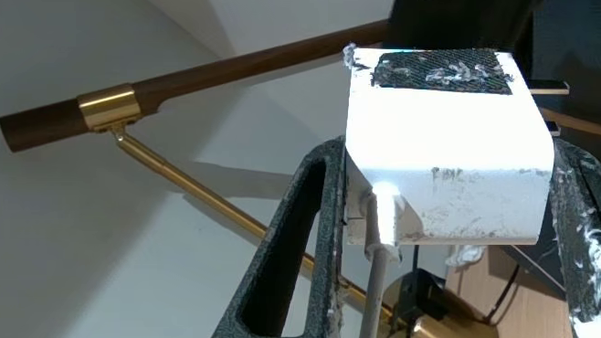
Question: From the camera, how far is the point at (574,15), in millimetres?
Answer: 440 millimetres

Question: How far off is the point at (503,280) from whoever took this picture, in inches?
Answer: 27.5 inches

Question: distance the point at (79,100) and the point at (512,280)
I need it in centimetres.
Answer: 48.4 centimetres

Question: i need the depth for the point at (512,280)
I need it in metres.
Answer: 0.675 metres

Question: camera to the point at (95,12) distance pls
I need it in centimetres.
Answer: 69.4 centimetres

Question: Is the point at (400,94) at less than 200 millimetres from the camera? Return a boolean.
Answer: true

